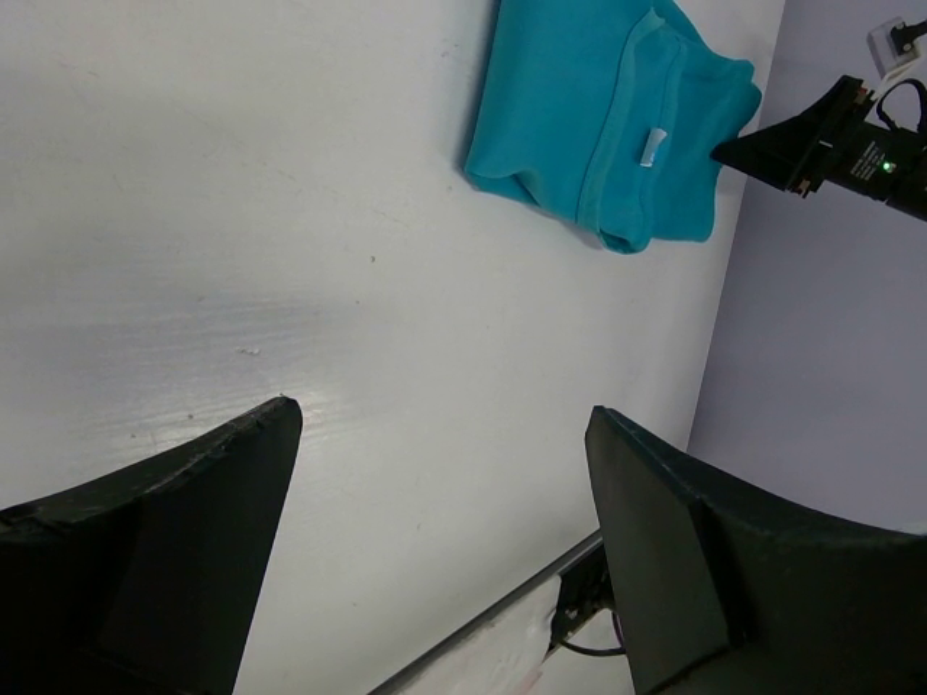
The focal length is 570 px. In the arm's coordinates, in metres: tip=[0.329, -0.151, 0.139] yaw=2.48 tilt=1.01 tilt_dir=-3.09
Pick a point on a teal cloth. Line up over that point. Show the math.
Teal cloth: pixel (587, 76)
Spot straight below the gripper: (205, 334)
Error right in the picture ≈ 0.209 m
Error up in the picture ≈ 0.117 m
Picture right, in the arm's axes = (cos(yaw), sin(yaw)) = (cos(2.48), sin(2.48)) = (-0.789, 0.614)
Picture up, in the arm's axes = (-sin(yaw), cos(yaw)) = (-0.614, -0.789)
Move = error right × picture right + error up × picture up = 0.209 × (-0.789, 0.614) + 0.117 × (-0.614, -0.789) = (-0.237, 0.036) m
Goal = tip + move = (0.329, -0.151) + (-0.237, 0.036) = (0.092, -0.115) m
Distance to move = √((-0.237)² + 0.036²) = 0.240 m
Lined up before the move (within 0.02 m)? 0.240 ≥ 0.02, so no
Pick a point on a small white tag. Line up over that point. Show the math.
Small white tag: pixel (658, 133)
Spot straight below the gripper: (205, 334)
Error right in the picture ≈ 0.305 m
Error up in the picture ≈ 0.092 m
Picture right, in the arm's axes = (cos(yaw), sin(yaw)) = (cos(2.48), sin(2.48)) = (-0.789, 0.614)
Picture up, in the arm's axes = (-sin(yaw), cos(yaw)) = (-0.614, -0.789)
Move = error right × picture right + error up × picture up = 0.305 × (-0.789, 0.614) + 0.092 × (-0.614, -0.789) = (-0.297, 0.115) m
Goal = tip + move = (0.329, -0.151) + (-0.297, 0.115) = (0.032, -0.036) m
Distance to move = √((-0.297)² + 0.115²) = 0.318 m
Lined up before the move (within 0.02 m)? 0.318 ≥ 0.02, so no
